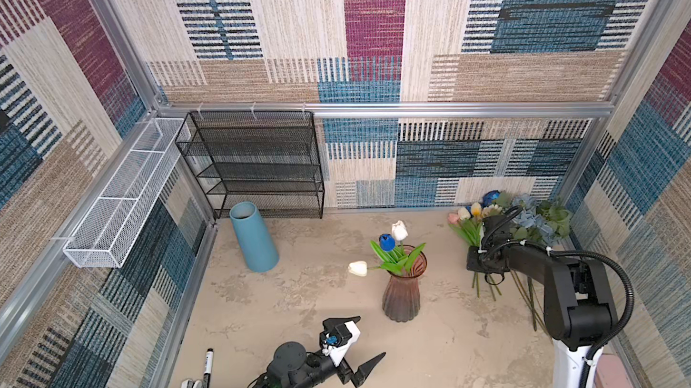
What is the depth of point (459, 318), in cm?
98.3
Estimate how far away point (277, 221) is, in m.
1.213
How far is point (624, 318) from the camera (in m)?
0.527
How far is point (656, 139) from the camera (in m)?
0.843
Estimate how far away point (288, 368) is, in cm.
61.7
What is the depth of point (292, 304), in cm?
100.7
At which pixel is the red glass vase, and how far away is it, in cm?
(400, 302), 102.9 cm
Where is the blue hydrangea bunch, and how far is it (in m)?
(535, 219), 1.083 m
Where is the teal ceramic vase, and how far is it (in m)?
(261, 255), 1.050 m
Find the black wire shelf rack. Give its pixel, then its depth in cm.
(267, 162), 112.7 cm
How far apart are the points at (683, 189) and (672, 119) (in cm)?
16.0
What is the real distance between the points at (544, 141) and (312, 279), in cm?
81.6
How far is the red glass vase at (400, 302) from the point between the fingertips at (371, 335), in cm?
26.5
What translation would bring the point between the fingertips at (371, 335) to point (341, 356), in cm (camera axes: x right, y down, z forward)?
-5.6, 1.8, -9.2
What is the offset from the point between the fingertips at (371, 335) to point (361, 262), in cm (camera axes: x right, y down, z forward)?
-2.1, -15.8, 1.1
